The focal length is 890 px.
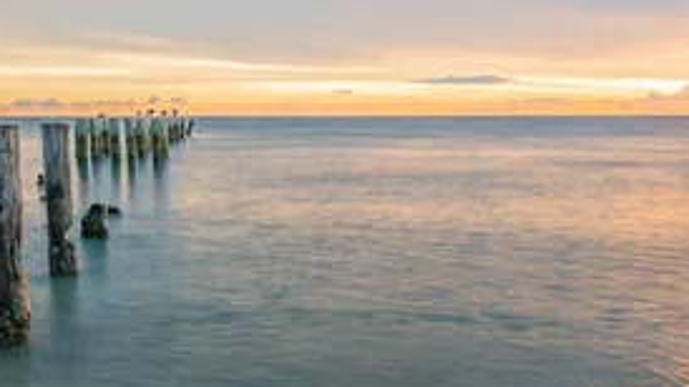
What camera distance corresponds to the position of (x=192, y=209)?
824 inches

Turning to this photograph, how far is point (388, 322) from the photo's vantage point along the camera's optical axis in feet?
31.6

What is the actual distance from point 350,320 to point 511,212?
11740mm

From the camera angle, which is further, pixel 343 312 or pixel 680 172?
pixel 680 172

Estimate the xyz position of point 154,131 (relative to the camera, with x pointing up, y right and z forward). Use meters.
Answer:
(2.56, -7.97, 37.75)

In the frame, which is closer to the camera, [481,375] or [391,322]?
[481,375]

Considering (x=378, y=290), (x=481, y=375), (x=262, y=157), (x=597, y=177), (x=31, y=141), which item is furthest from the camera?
(x=31, y=141)

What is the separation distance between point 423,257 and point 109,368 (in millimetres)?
7111

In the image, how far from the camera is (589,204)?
22.5m

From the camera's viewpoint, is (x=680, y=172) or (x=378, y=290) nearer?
(x=378, y=290)

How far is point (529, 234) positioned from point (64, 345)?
10324mm

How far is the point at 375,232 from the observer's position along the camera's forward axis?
17.3 meters

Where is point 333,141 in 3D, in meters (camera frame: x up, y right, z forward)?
(4.12, -0.91, 72.82)

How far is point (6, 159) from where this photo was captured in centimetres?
824

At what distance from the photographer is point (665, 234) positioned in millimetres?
16926

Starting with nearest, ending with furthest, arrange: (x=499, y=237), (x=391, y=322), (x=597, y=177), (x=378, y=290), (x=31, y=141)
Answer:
1. (x=391, y=322)
2. (x=378, y=290)
3. (x=499, y=237)
4. (x=597, y=177)
5. (x=31, y=141)

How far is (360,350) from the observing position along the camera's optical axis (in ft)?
27.8

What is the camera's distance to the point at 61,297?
35.2ft

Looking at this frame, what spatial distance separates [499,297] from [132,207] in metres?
12.4

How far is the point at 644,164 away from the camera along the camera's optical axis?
41.0 meters

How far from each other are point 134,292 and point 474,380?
5.36 meters

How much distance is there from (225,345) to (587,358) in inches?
136

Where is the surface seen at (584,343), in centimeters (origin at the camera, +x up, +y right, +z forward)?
(-148, 237, 874)
